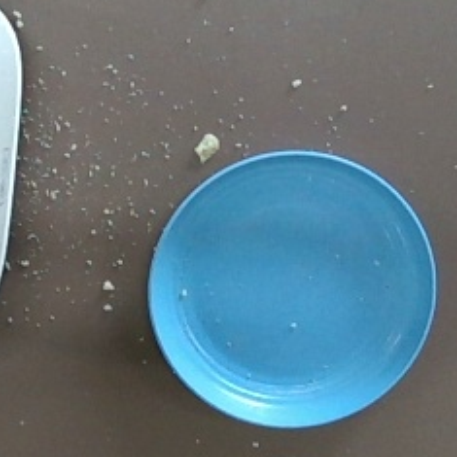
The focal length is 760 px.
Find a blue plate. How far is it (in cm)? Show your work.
Location: (294, 265)
Opposite edges: (148, 289), (434, 289)
Size in the image = 434 - 148 = 286 px
Actual size ≈ 19.6 cm
Depth = focal length * actual size / size in the image = 760 * 19.6 / 286 = 52.1 cm
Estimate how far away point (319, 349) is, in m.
0.542
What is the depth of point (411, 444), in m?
0.561
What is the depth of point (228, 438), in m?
0.563
